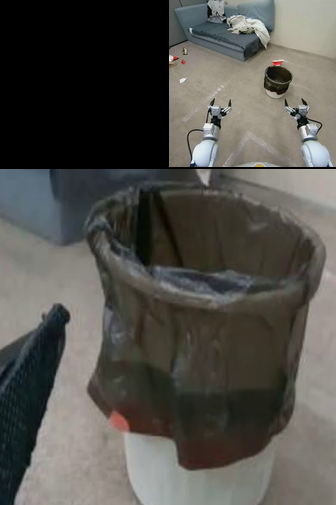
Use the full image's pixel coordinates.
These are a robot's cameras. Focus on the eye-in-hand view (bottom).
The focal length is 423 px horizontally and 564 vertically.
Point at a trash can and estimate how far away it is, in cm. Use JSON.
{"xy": [204, 354], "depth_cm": 36.9}
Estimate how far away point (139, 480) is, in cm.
49.4
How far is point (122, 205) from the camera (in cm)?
49.8
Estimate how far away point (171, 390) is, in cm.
38.9
